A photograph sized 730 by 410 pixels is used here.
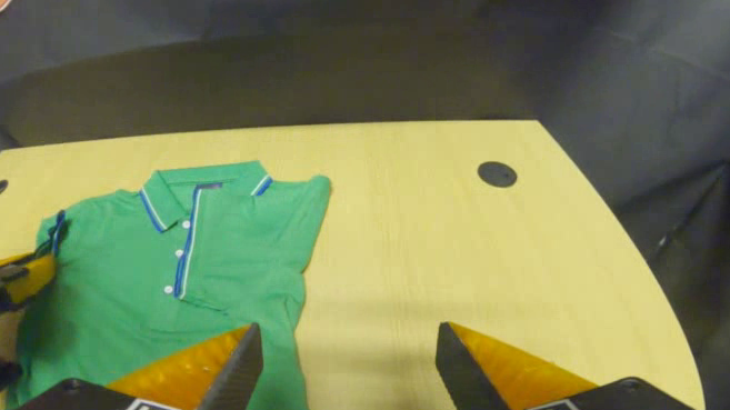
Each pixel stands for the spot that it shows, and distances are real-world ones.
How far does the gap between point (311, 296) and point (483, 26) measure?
41.5 cm

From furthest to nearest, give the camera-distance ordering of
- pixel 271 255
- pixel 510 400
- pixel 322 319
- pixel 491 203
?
pixel 491 203 > pixel 271 255 > pixel 322 319 > pixel 510 400

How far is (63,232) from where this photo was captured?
1.105ft

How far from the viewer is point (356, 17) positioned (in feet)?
1.212

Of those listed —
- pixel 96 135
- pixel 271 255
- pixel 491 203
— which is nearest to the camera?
pixel 271 255

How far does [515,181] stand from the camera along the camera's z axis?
444 millimetres

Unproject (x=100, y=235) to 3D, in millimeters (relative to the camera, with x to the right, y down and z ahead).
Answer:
(-316, 49, 341)

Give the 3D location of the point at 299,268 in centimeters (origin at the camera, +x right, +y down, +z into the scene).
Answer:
(-6.2, 6.9, 33.0)

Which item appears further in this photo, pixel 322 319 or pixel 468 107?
pixel 468 107

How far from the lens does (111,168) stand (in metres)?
0.442

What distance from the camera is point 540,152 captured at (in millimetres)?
495

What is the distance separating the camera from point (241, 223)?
369 mm

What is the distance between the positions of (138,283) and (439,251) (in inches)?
12.32

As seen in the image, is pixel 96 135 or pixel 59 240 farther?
pixel 96 135

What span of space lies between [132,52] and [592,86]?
0.692m

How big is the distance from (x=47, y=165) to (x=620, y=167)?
102.3cm

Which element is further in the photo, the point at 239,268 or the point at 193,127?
the point at 193,127

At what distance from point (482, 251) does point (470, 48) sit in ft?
0.978

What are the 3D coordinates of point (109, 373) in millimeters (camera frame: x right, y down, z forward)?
(-223, 179, 220)

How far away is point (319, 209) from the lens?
0.390 metres

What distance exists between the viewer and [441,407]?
237mm

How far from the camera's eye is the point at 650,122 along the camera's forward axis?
1.434 ft

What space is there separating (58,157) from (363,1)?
59.4 centimetres
